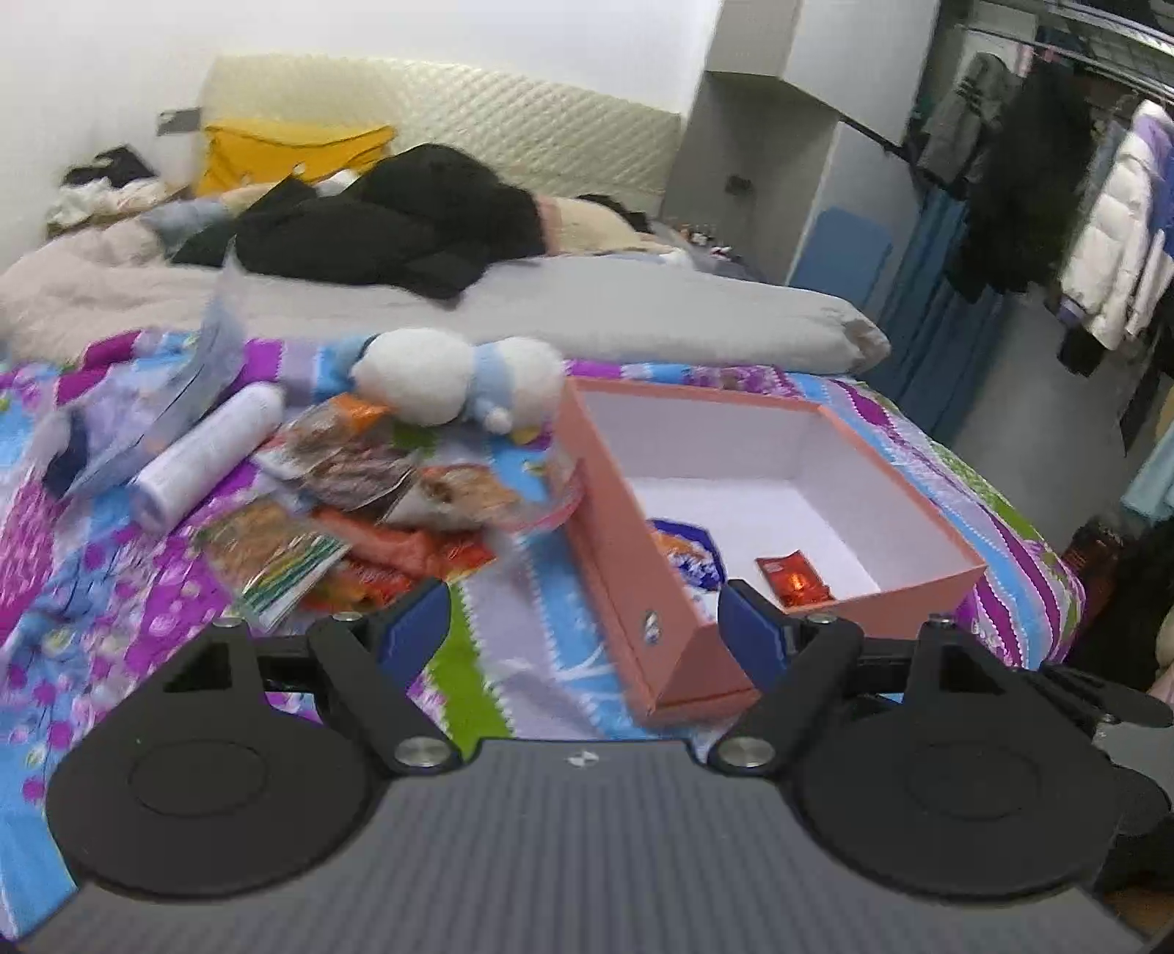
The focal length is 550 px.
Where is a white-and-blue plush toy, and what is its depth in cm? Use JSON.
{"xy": [430, 376], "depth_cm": 52.8}
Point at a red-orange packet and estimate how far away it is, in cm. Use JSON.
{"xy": [792, 577], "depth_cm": 50.1}
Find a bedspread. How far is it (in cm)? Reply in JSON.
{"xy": [124, 581], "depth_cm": 30.6}
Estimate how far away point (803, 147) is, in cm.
181.3
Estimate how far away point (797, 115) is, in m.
1.794
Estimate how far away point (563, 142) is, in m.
1.756
